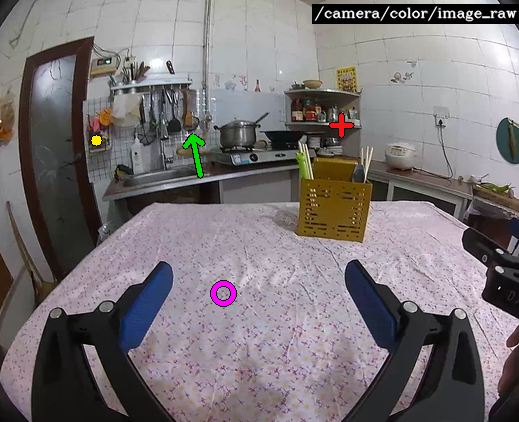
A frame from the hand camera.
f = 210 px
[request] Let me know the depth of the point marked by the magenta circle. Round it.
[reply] 0.3 metres.
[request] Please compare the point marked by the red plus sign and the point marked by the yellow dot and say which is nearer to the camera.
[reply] The point marked by the yellow dot.
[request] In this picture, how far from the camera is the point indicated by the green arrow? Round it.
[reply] 1.4 metres.
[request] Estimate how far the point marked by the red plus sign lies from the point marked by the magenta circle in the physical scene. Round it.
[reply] 1.8 metres.
